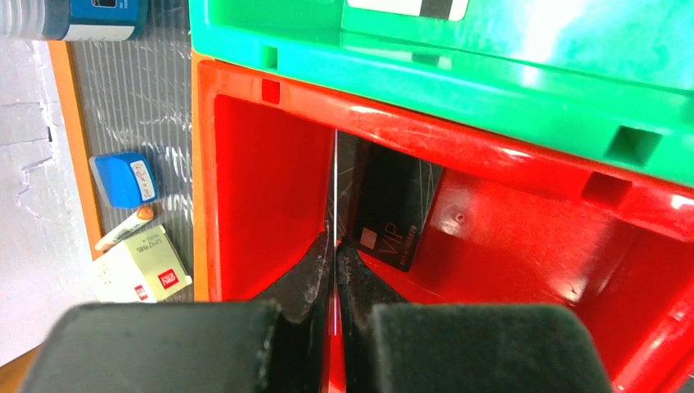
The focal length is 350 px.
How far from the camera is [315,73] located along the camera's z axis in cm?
9.5

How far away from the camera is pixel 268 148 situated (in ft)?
0.494

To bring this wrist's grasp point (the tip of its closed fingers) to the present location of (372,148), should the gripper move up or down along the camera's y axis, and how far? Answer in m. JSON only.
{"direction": "up", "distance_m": 0.043}

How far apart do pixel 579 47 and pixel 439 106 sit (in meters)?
0.082

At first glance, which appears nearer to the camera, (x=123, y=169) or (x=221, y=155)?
(x=221, y=155)

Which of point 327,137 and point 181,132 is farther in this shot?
point 181,132

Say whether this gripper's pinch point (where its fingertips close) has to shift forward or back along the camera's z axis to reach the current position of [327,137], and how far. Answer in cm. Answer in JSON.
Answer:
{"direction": "forward", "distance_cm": 3.4}

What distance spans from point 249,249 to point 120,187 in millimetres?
163

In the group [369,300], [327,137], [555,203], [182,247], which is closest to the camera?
[369,300]

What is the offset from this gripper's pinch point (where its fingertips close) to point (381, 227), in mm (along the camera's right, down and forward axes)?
(24, -3, 38)

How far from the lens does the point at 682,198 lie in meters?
0.065

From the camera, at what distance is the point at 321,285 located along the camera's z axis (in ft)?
0.299

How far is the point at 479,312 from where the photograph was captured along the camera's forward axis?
33mm

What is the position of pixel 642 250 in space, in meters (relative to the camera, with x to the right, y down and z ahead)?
(0.108, 0.018, 0.125)

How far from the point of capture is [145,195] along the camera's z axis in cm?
26.9

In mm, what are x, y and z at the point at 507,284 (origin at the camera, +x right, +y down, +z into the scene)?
(80, 40, 169)

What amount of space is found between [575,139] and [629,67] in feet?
0.255

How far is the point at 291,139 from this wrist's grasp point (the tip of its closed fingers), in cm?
5.0

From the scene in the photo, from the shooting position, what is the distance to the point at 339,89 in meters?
0.094

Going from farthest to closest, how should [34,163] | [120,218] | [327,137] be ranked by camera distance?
[34,163]
[120,218]
[327,137]

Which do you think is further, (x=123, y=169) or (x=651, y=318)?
(x=123, y=169)

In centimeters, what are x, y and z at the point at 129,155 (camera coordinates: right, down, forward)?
(-15.9, -3.3, 26.5)

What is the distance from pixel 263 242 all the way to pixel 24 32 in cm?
16.3

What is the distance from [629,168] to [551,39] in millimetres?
82

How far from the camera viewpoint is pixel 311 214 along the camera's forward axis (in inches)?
7.89

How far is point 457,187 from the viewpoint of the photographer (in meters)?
0.165

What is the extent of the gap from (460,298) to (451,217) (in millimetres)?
46
